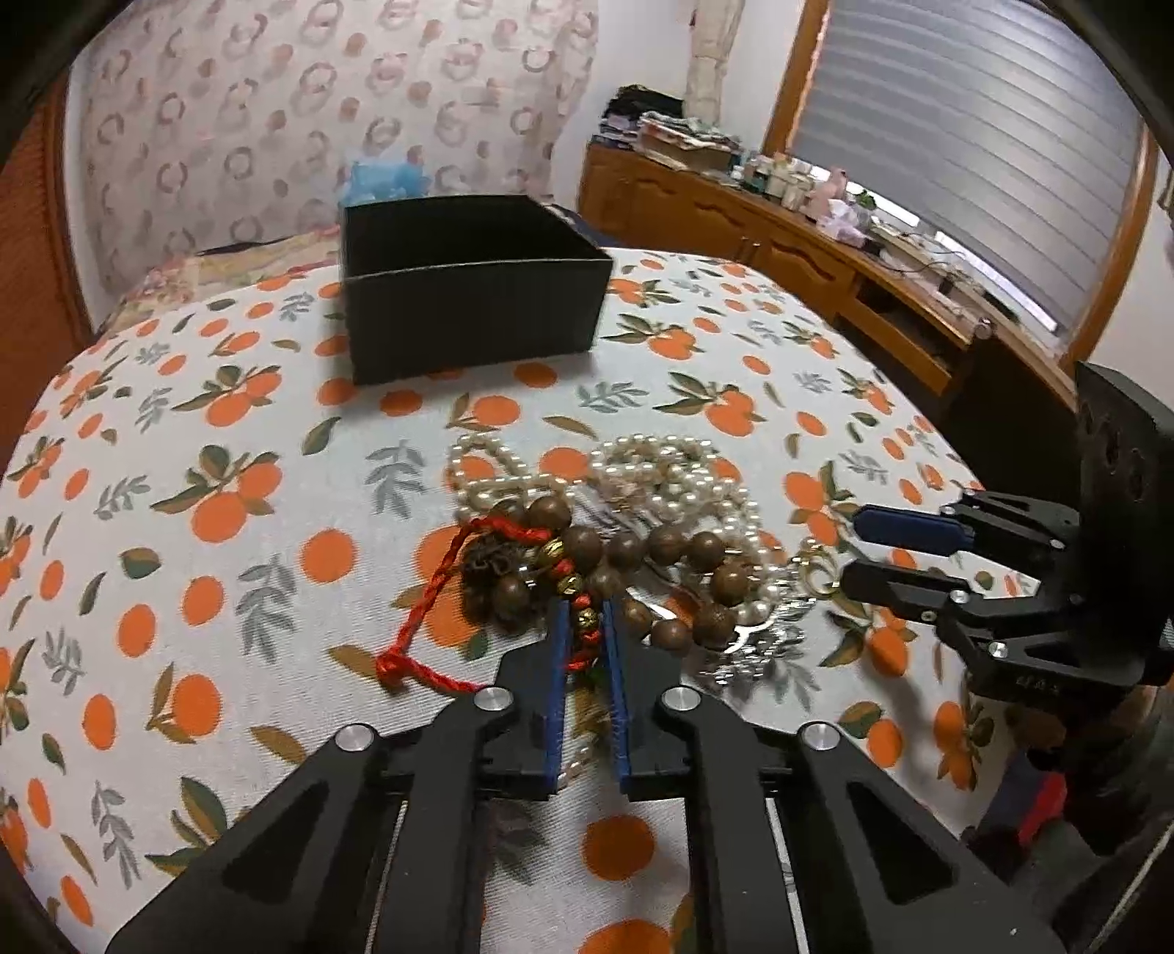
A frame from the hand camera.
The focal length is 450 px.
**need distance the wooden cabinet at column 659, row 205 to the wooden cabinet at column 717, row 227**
33.9 cm

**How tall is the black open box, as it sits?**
5.6 cm

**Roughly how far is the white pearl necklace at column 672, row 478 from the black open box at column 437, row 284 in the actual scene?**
12.7 cm

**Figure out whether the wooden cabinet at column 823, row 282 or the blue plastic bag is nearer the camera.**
the wooden cabinet

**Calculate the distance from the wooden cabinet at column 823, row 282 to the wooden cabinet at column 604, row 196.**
123.6 cm

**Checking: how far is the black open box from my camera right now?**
16.6 cm

